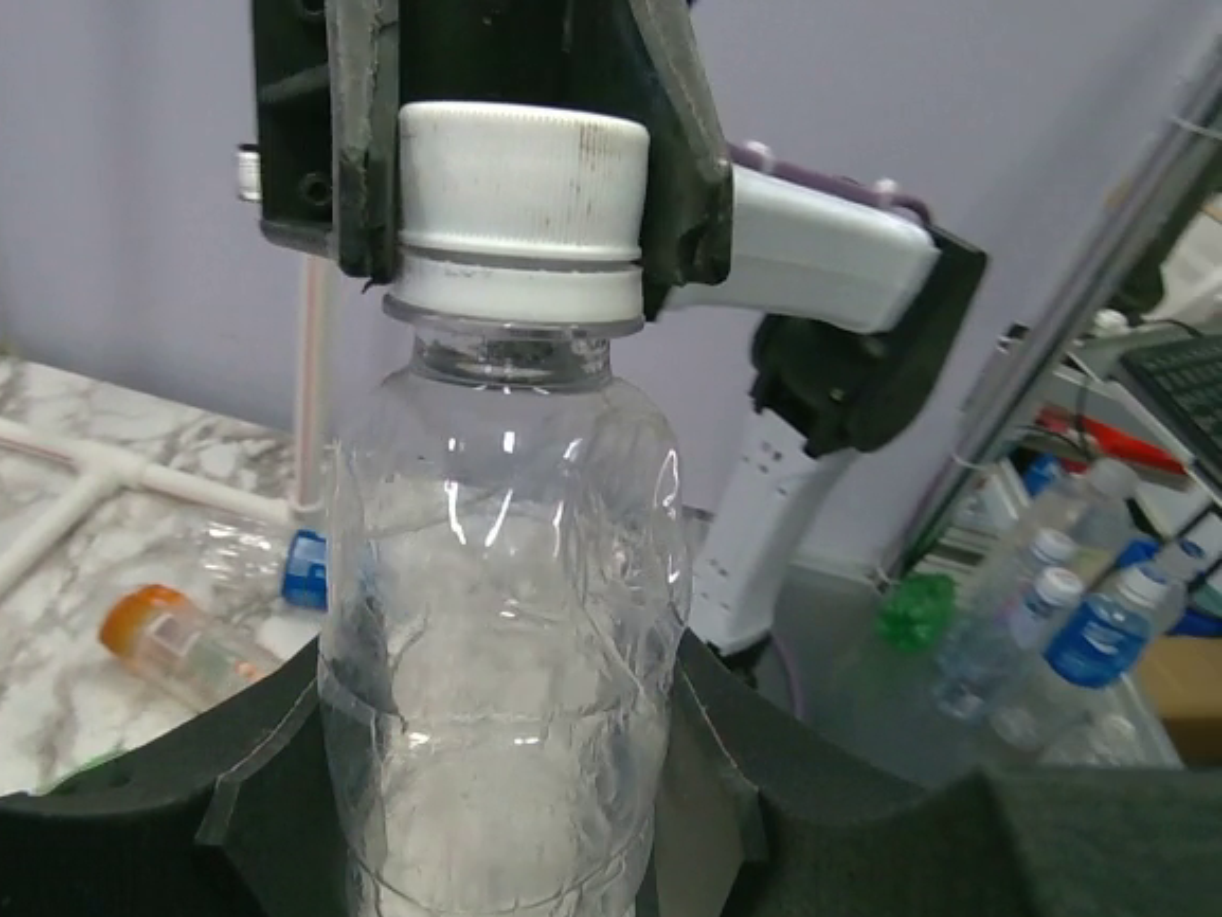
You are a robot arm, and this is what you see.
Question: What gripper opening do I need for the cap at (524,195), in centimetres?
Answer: about 2.7 cm

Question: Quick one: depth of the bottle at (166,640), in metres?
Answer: about 0.615 m

